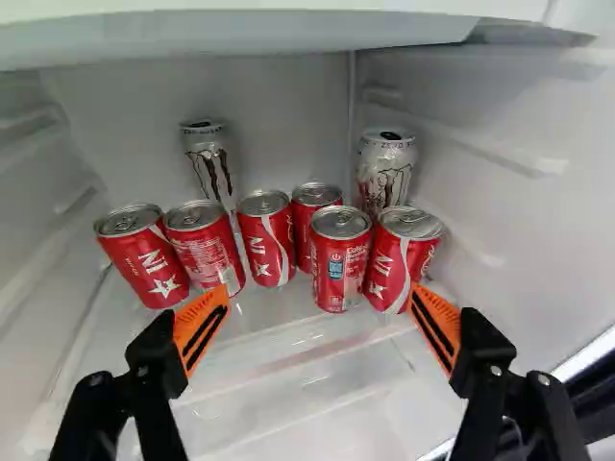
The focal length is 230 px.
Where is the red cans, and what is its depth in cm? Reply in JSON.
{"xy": [266, 239], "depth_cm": 23.2}
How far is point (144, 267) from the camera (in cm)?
21.1
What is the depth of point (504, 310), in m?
0.203
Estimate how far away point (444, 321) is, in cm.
13.3
